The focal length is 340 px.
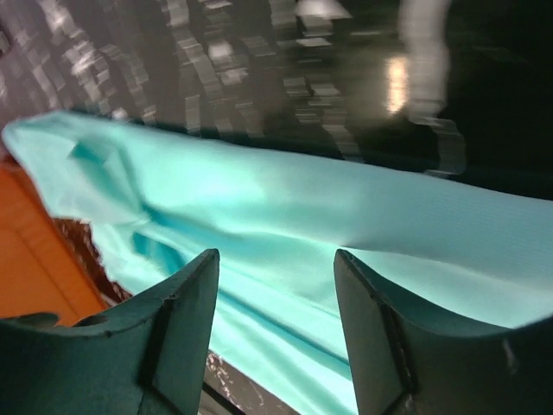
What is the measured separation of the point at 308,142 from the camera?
0.147 meters

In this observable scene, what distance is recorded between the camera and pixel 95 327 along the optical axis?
0.067 metres

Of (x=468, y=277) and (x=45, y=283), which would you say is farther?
(x=45, y=283)

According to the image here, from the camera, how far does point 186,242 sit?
239mm

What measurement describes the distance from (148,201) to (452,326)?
0.240 meters

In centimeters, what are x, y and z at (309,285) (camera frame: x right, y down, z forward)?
(1.6, 4.0, 18.2)

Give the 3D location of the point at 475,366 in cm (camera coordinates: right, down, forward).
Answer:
(2.9, 2.3, 4.9)

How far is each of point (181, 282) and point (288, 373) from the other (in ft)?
0.626

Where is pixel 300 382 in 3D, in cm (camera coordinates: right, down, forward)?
(1.5, 13.0, 25.5)

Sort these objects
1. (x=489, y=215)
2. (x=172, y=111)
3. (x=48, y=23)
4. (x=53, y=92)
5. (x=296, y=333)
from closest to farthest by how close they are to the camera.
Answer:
(x=489, y=215)
(x=172, y=111)
(x=296, y=333)
(x=48, y=23)
(x=53, y=92)

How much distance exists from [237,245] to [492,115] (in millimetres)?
152

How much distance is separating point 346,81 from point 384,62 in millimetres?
16

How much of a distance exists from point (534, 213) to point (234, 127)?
13.1 centimetres

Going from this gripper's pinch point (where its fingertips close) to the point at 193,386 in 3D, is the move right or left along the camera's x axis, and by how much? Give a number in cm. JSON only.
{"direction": "left", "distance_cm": 2.5}

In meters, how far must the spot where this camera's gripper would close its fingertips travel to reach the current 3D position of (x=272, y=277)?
0.051

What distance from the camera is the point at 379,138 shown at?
0.125 m

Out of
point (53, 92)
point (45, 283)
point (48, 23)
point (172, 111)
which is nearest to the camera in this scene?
point (172, 111)

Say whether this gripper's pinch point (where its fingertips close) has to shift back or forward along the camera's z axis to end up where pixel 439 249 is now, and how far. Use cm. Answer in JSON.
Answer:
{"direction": "back", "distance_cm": 3.0}

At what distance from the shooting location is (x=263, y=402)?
36.8cm

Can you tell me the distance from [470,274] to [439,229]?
22mm

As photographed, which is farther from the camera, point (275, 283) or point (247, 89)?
point (275, 283)

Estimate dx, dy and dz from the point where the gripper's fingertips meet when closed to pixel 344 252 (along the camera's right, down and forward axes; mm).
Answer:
(28, -3, -12)

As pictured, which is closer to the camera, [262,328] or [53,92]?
[262,328]

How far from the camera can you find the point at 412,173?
11.9cm

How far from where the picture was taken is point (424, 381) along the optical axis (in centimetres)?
6.0

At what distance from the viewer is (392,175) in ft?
0.402

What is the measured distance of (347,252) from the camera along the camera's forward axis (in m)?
0.138
